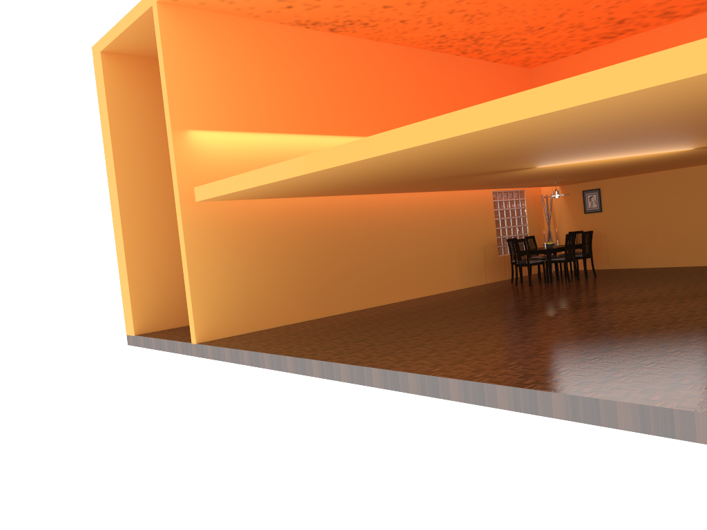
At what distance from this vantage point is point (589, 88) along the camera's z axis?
11.3 feet

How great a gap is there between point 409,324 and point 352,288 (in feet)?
6.90

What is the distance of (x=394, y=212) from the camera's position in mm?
9902

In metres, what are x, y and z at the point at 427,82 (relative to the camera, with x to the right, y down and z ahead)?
(1.28, -3.14, 10.54)

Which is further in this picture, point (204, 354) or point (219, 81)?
point (219, 81)

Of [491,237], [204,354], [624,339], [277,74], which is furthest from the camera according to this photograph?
[491,237]

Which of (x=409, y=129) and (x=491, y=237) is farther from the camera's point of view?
(x=491, y=237)

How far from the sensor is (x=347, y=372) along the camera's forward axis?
5.37m

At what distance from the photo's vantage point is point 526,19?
9.50m

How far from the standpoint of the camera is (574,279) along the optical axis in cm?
1060

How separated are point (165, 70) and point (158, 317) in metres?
3.78

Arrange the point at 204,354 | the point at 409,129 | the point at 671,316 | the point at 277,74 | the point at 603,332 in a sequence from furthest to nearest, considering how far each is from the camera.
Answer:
the point at 277,74 → the point at 204,354 → the point at 671,316 → the point at 603,332 → the point at 409,129

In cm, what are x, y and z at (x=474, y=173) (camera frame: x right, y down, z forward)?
(145, -109, 731)

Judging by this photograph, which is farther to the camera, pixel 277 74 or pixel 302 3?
pixel 277 74

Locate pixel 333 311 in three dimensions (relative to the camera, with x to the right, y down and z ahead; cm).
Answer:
(-30, 69, 901)

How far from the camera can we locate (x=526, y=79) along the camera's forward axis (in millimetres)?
12488

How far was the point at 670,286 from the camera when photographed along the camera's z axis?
329 inches

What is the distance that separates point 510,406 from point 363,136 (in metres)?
6.24

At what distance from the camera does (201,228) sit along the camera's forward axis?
7.69m

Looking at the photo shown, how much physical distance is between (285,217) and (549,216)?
615cm

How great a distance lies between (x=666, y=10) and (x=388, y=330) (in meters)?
7.22

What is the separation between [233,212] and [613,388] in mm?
5466

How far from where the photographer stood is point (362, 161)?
5.07 m
